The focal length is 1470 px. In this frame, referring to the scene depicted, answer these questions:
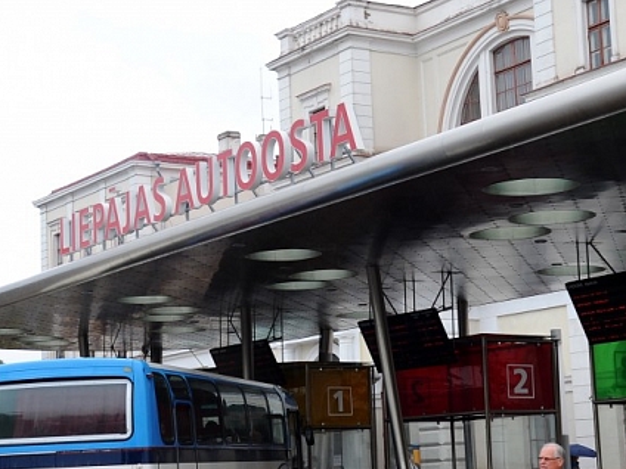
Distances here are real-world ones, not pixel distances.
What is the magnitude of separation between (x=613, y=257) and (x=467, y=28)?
73.5 ft

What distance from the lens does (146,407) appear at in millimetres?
17201

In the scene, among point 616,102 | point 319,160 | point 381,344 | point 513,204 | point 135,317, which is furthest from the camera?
point 319,160

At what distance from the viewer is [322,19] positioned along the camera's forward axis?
47174 millimetres

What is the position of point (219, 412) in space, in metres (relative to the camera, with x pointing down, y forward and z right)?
(2.43, 20.12, -1.28)

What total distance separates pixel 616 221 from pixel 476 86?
2521 centimetres

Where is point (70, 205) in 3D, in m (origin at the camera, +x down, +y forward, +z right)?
(-1.21, 62.08, -10.20)

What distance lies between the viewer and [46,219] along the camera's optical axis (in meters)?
63.8

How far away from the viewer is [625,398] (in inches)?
764

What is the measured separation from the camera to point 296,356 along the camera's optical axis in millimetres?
47924

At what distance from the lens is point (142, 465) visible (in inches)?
666

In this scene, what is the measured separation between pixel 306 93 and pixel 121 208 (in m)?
7.01

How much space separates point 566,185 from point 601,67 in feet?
63.1

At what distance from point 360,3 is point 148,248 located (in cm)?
2761

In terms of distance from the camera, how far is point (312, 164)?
3772cm

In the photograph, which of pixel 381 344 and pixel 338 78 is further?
pixel 338 78

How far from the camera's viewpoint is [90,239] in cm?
4780

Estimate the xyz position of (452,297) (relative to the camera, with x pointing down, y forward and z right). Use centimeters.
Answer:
(113, 2649, 252)

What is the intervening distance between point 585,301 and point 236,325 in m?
12.6

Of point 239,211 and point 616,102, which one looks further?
point 239,211

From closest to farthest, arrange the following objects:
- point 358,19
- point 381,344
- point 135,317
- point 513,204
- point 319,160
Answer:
1. point 513,204
2. point 381,344
3. point 135,317
4. point 319,160
5. point 358,19

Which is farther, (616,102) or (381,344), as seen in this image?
(381,344)

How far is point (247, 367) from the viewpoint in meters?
26.5
